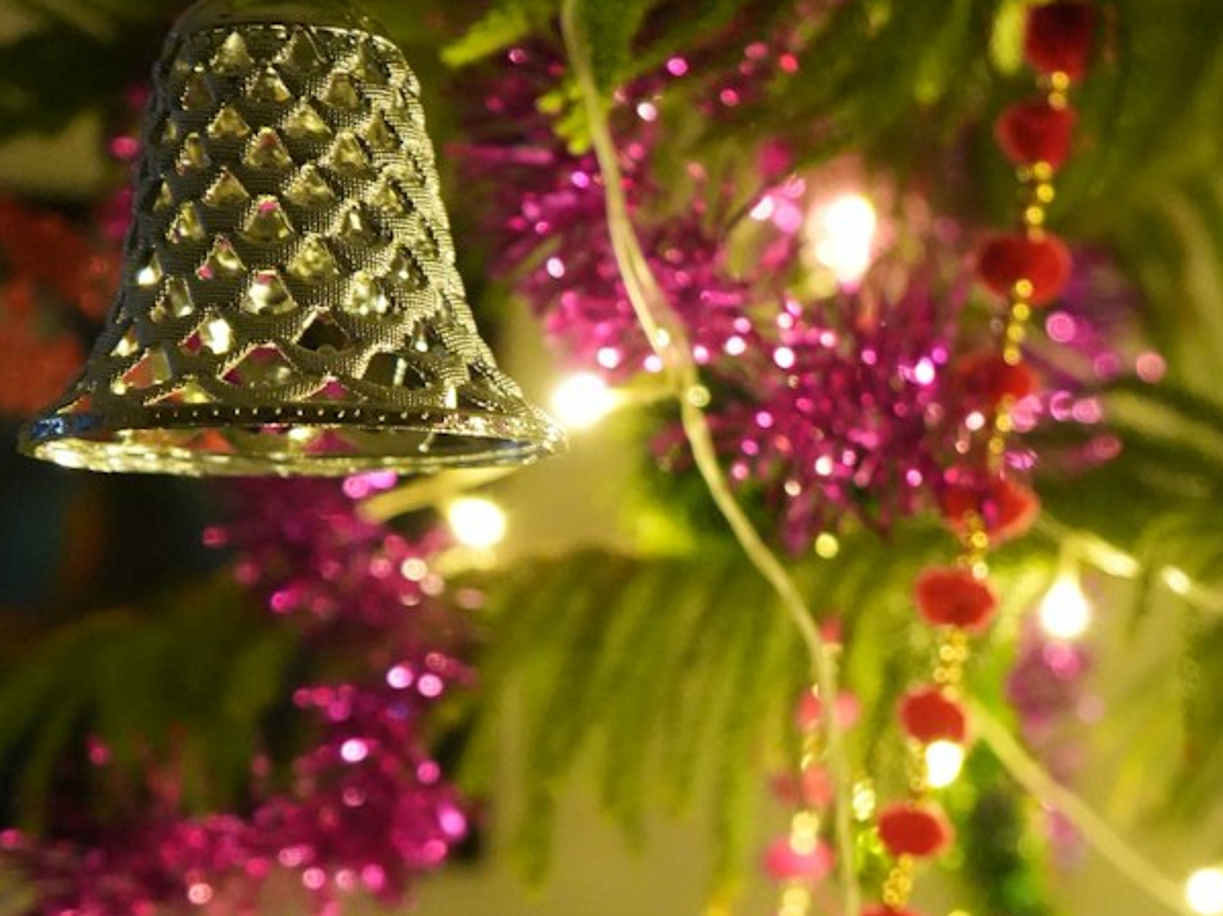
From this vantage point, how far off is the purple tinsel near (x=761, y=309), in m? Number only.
0.616
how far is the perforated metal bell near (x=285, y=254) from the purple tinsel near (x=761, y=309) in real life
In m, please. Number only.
0.132
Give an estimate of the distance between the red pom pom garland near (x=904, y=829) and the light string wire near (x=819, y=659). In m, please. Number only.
0.062
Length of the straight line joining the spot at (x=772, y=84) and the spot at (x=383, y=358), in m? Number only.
0.116
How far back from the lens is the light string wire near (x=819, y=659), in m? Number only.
0.565
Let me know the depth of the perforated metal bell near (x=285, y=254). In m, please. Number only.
0.501
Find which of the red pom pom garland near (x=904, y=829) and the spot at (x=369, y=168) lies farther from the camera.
red pom pom garland near (x=904, y=829)
